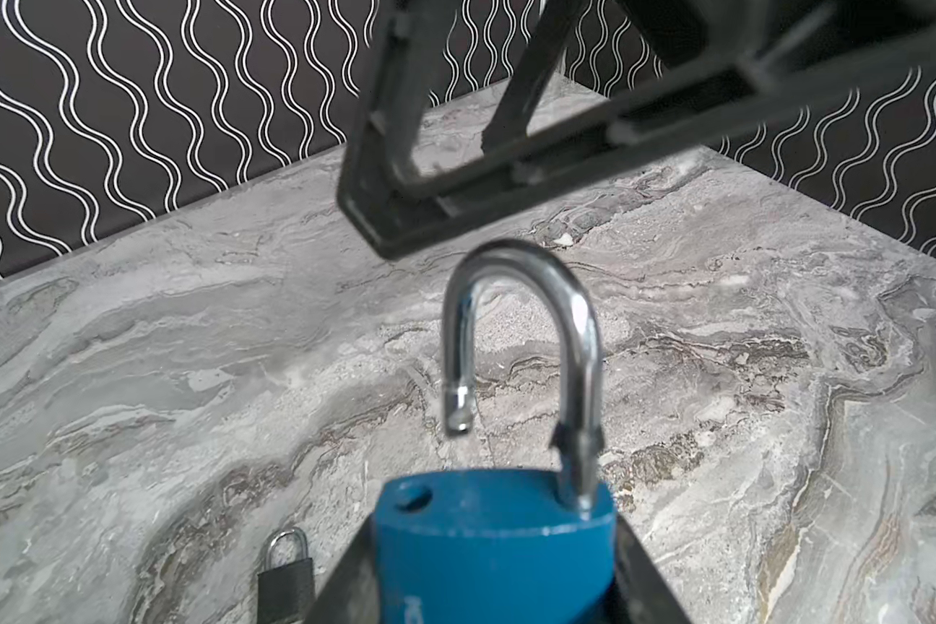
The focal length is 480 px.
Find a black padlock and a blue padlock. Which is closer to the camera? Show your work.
Black padlock: at (284, 582), depth ≈ 29.3 cm
Blue padlock: at (492, 543), depth ≈ 6.9 cm
Comparison: 6.9 < 29.3
Closer to the camera: blue padlock
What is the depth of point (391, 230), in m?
0.08
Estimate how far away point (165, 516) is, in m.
0.33
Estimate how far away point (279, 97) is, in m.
0.59
